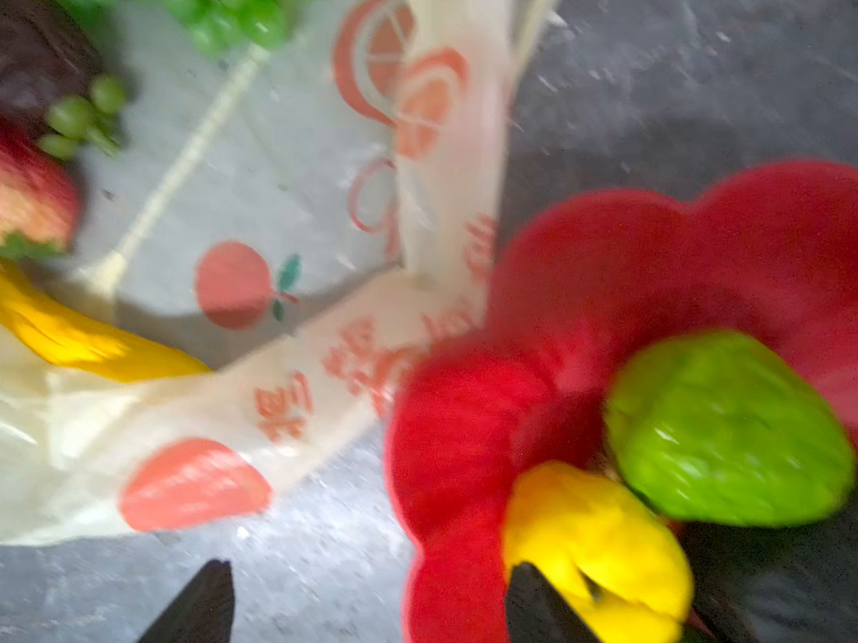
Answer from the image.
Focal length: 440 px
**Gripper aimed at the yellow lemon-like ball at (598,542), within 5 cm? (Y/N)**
N

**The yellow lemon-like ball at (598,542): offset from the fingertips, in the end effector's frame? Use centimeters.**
right by 8.3 cm, down by 4.6 cm, forward by 4.5 cm

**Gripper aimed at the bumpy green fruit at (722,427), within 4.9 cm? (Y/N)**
N

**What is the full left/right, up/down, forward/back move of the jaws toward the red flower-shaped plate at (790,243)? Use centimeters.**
right by 16.7 cm, up by 3.9 cm, forward by 10.5 cm

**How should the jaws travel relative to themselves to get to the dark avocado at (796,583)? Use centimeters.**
right by 15.5 cm, down by 6.0 cm, forward by 4.0 cm

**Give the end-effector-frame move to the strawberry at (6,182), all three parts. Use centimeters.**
left by 16.8 cm, up by 5.3 cm, forward by 15.4 cm

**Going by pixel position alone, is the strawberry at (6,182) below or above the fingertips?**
above

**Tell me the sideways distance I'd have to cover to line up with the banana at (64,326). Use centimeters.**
left by 15.1 cm

